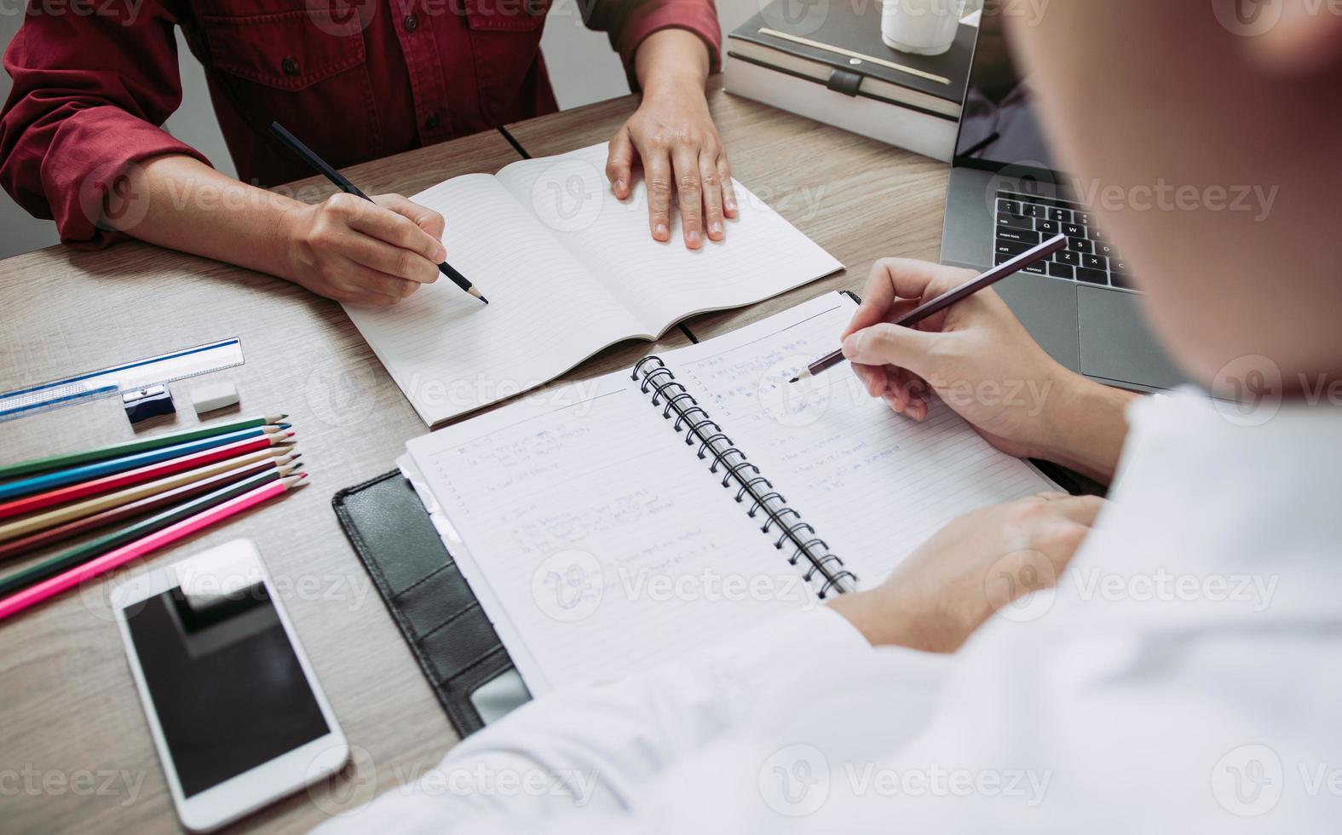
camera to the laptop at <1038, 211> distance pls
25 inches.
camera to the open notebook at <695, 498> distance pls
19 inches.
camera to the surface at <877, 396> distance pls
21 inches.
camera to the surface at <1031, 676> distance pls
13 inches.
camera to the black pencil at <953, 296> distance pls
21 inches.
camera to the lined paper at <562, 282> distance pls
23 inches.
